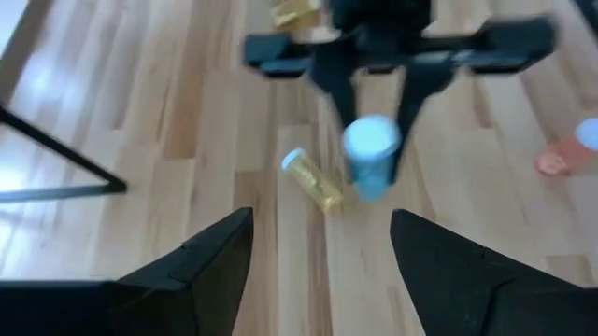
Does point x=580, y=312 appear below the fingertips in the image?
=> Yes.
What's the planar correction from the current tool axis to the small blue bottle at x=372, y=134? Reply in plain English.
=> Needs 1.1 inches right and 0.7 inches up to point at the small blue bottle at x=372, y=134.
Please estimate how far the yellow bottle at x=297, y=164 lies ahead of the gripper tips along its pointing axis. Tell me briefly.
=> Approx. 6.8 inches.
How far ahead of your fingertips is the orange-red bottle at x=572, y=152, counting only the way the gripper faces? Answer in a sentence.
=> I'd say 5.5 inches.
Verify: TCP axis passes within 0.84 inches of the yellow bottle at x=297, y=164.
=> no
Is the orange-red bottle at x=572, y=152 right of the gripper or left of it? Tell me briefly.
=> Hmm, right.
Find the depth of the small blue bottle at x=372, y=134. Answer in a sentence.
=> The depth is 6.6 inches.
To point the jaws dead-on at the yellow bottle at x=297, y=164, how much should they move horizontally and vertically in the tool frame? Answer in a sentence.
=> The in-plane displacement from the gripper axis to the yellow bottle at x=297, y=164 amounts to 0.6 inches left and 1.5 inches down.
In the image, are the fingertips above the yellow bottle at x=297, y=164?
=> No.
